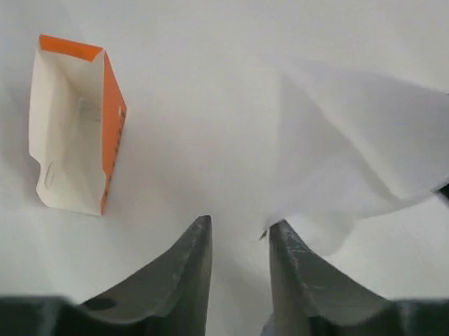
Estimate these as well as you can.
Query: What's the approach-axis offset to the orange-and-white box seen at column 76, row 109 from the fingertips? [inches]
Result: Approximately 9.8 inches.
Query: How far should you strafe to line up with the orange-and-white box? [inches]
Result: Left: 6.8 inches.
